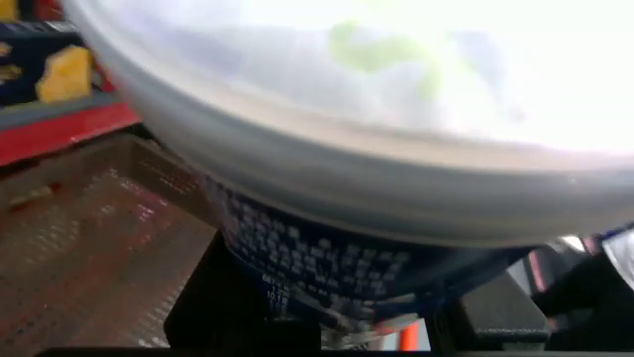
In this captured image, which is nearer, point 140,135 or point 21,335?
point 21,335

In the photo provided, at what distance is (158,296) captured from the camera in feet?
1.492

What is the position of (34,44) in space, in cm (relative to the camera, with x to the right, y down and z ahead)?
(-34.2, -16.4, 40.7)

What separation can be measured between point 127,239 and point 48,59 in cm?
26.5

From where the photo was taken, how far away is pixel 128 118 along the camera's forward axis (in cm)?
53.8

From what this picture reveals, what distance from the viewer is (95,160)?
0.513m

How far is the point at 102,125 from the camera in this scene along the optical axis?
510mm

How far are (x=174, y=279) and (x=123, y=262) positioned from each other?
2.96 inches

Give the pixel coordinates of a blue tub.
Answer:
(327, 248)

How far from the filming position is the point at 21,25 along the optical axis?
1.318 ft

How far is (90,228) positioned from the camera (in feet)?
1.598

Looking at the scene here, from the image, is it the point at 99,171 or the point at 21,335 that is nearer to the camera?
the point at 21,335

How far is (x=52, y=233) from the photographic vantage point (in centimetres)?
45.8

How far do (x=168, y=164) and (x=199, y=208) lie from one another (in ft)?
0.296

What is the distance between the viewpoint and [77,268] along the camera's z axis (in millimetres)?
440

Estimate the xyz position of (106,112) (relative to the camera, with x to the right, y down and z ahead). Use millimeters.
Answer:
(-320, -101, 513)

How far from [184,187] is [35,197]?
0.194 meters
